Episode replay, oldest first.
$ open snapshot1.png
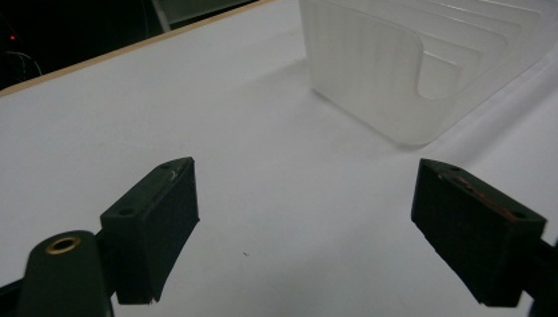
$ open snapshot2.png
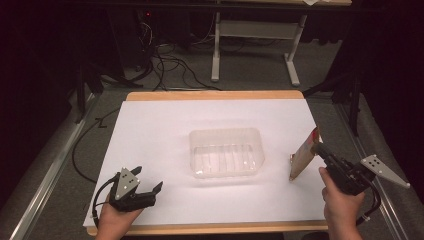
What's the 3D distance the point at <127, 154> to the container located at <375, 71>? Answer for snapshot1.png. 22.0 cm
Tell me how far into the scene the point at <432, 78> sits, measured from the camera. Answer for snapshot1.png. 21.3 cm
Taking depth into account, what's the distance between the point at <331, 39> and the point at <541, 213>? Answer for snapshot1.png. 18.4 cm
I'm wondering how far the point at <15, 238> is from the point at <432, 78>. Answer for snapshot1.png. 32.6 cm
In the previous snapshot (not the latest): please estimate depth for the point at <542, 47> 26.1 cm
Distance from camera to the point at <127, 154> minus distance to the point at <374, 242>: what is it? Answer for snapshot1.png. 7.8 cm
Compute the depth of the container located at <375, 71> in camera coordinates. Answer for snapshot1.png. 20.9 cm
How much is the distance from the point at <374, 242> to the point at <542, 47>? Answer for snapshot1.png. 24.9 cm
